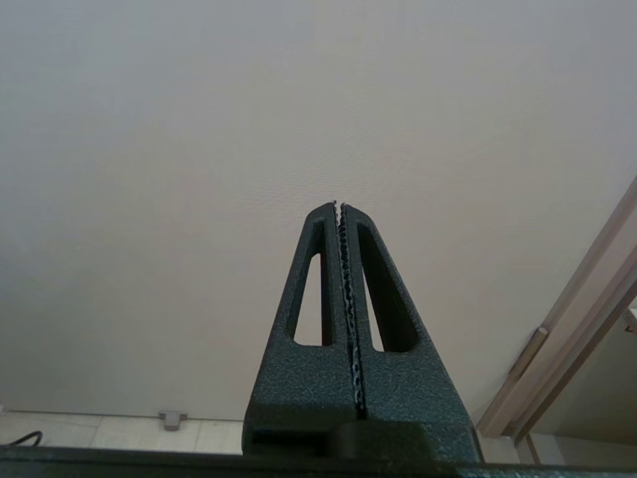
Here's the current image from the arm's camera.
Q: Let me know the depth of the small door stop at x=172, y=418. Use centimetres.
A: 77.2 cm
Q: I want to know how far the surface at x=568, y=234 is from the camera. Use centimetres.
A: 54.9 cm
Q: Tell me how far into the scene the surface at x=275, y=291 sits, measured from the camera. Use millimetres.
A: 601 mm
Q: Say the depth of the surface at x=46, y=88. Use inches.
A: 16.6 in
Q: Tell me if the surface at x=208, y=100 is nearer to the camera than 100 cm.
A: yes
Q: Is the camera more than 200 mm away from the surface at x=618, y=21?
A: yes
